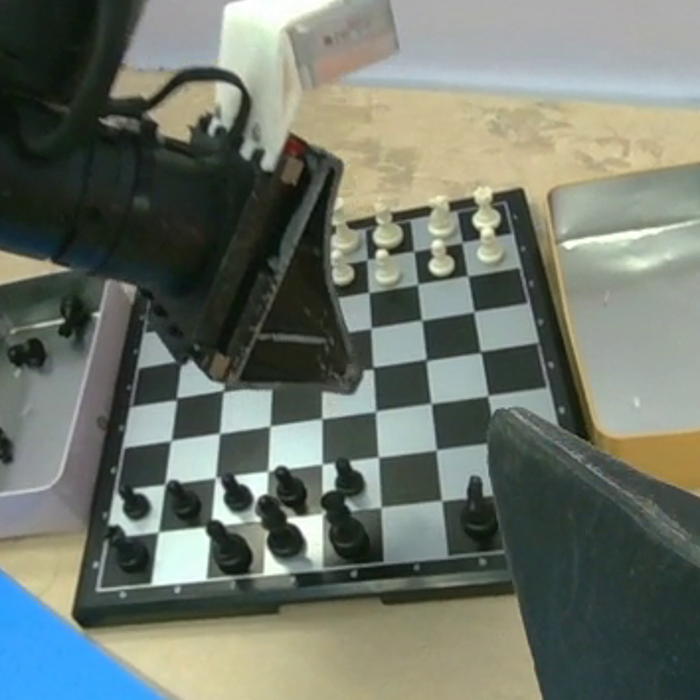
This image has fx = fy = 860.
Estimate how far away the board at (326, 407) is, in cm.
51.2
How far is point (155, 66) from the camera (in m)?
0.914
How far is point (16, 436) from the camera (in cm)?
59.4
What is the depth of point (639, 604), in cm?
9.4
